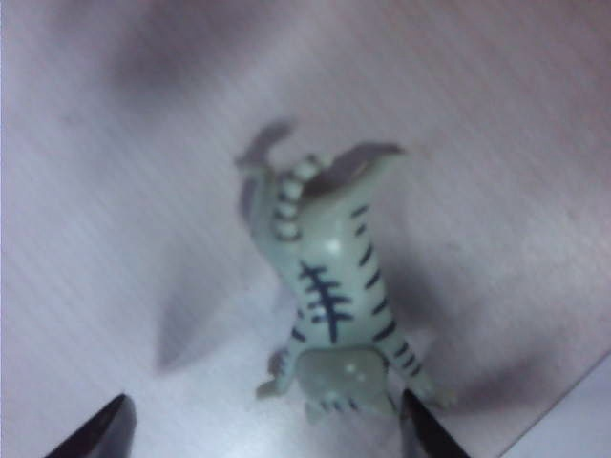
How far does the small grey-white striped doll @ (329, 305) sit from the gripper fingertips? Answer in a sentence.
The Euclidean distance from the gripper fingertips to the small grey-white striped doll @ (329, 305) is 0.028 metres.
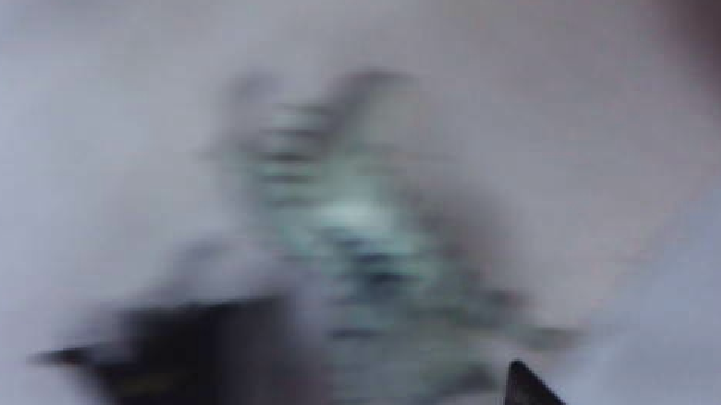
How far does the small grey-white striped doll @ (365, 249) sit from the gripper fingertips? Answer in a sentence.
The Euclidean distance from the gripper fingertips to the small grey-white striped doll @ (365, 249) is 0.036 metres.
